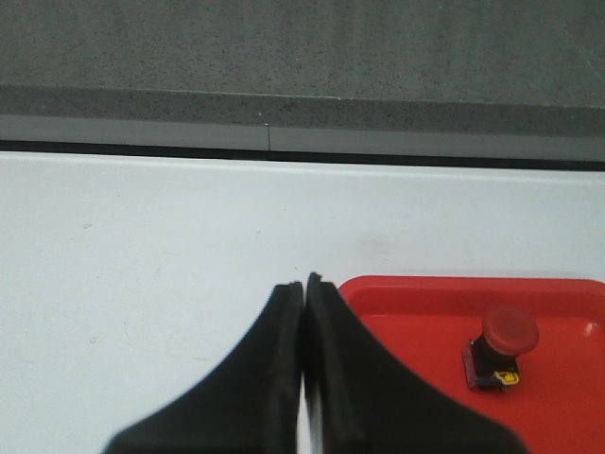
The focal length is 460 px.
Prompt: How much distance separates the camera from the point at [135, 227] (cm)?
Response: 49.5

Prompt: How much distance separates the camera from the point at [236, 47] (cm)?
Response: 57.5

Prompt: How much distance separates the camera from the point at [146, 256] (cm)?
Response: 46.9

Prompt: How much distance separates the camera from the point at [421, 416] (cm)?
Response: 6.1

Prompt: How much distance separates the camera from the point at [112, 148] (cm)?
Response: 58.4

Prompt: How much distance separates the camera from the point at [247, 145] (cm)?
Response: 57.3

